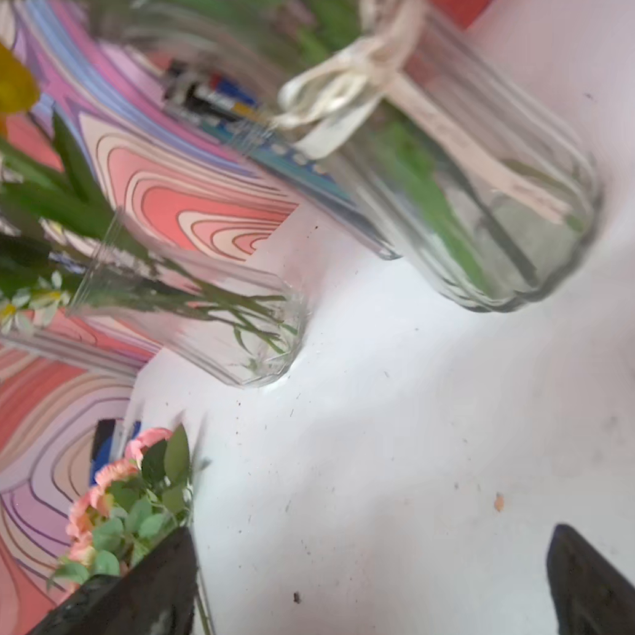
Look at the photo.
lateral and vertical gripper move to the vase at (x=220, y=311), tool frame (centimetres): 14 left, then 8 down
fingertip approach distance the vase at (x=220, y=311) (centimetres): 27
